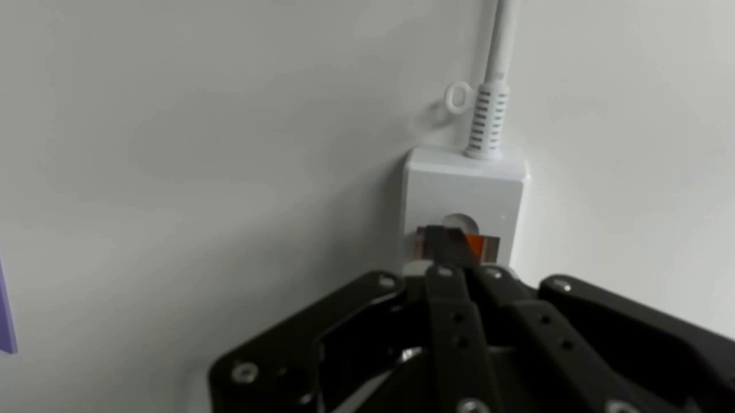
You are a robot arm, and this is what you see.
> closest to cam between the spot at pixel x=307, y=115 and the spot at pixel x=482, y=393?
the spot at pixel x=482, y=393
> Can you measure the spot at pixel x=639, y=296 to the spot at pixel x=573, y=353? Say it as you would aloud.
six inches
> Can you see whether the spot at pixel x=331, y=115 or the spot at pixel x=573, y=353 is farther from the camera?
the spot at pixel x=331, y=115
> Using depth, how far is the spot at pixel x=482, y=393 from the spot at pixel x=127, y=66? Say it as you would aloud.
nine inches
